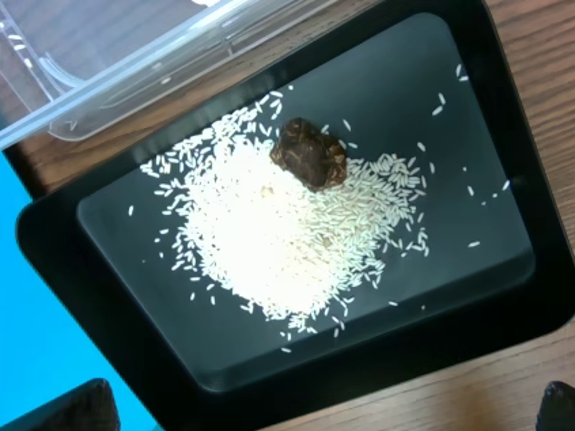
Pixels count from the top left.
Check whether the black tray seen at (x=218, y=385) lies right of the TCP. No.
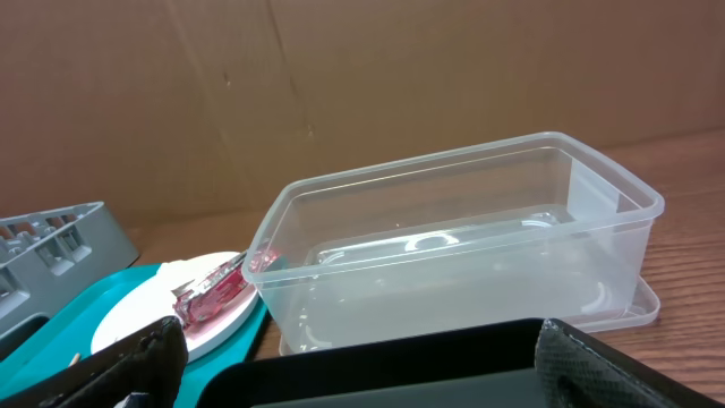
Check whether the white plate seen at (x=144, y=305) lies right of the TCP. No.
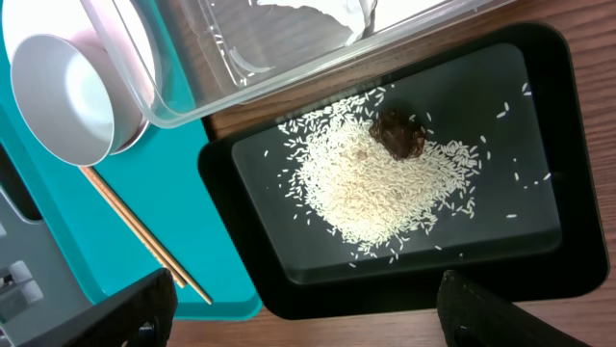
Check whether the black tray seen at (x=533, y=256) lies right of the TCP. Yes.
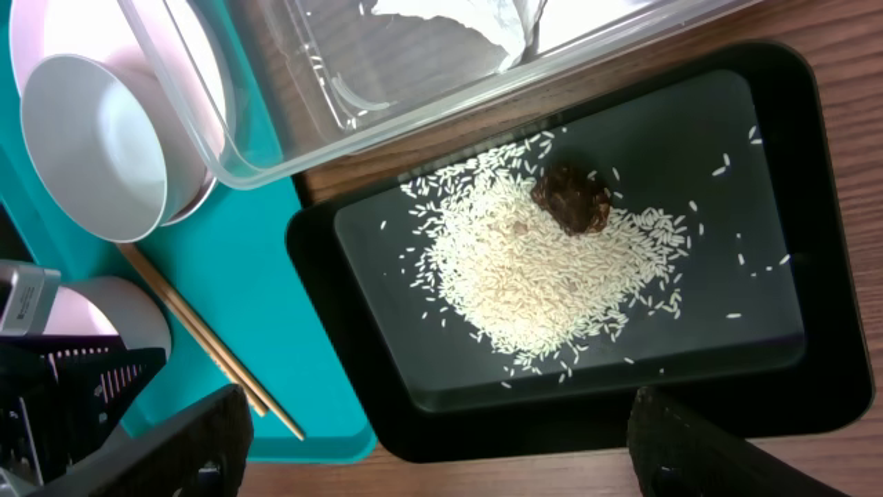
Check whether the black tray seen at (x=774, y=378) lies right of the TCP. Yes.
